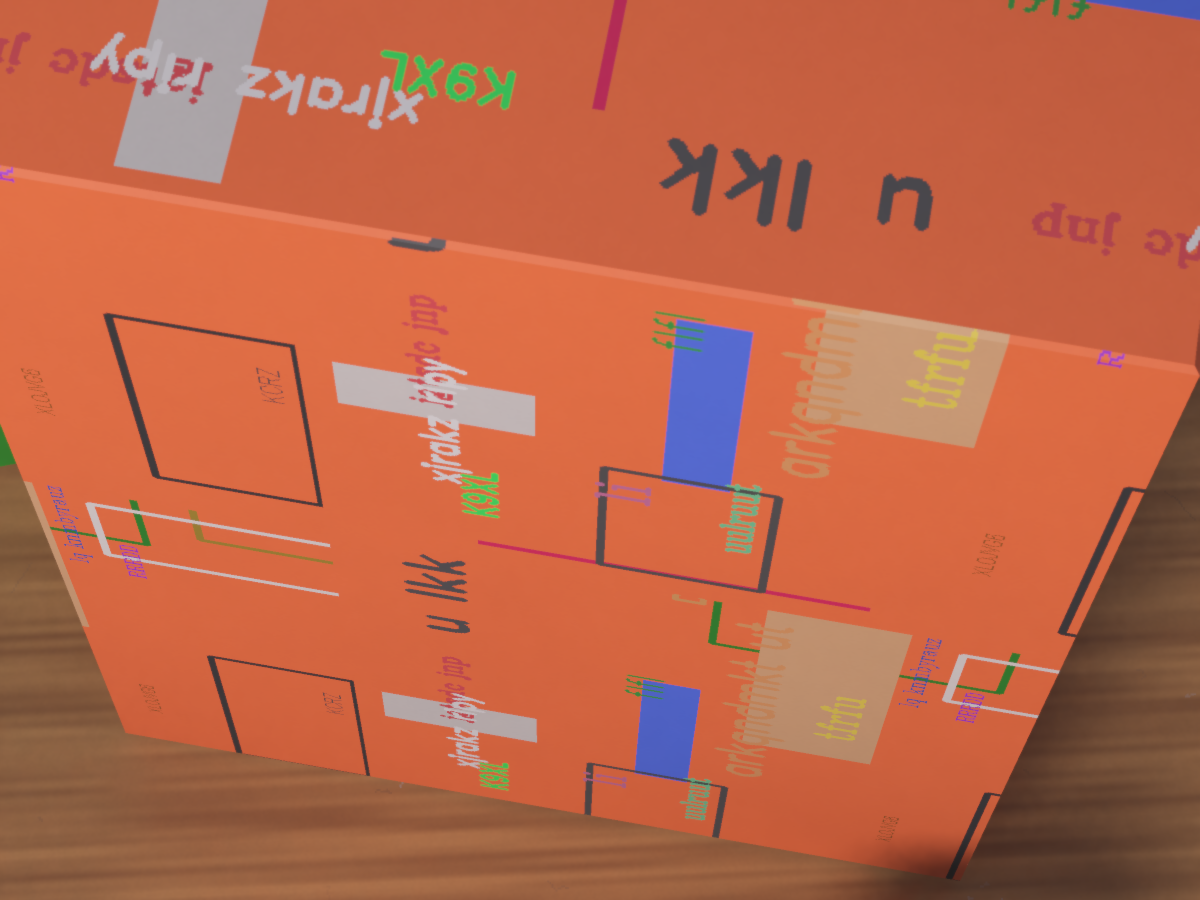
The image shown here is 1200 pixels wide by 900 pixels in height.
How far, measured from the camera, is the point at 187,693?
535 mm

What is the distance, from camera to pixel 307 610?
19.05 inches

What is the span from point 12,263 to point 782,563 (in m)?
0.117

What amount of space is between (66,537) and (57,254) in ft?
0.336

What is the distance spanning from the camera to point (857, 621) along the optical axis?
0.445 m

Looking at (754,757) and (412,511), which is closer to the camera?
(412,511)

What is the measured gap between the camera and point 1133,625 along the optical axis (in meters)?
0.577

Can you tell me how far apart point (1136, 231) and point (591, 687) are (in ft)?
0.531

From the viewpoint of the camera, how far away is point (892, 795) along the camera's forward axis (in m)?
0.517

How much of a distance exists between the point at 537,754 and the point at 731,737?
0.043m

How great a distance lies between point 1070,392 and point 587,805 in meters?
0.212

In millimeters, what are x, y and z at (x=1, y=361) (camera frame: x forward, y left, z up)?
(413, 81, 12)

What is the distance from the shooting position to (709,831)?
0.555 metres

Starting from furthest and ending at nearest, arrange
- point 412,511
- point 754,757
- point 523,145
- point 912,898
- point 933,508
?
point 912,898 > point 754,757 > point 412,511 > point 933,508 > point 523,145

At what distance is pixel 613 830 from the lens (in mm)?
559

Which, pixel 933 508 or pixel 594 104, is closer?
pixel 594 104

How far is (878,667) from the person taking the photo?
46.1 centimetres

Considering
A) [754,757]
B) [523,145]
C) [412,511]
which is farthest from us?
[754,757]

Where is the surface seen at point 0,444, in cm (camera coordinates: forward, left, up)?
(57.3, 11.2, 0.1)

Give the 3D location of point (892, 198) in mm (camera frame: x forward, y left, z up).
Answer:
(361, -35, 30)

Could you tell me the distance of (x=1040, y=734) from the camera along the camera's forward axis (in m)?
0.568

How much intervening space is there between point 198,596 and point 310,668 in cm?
3.1
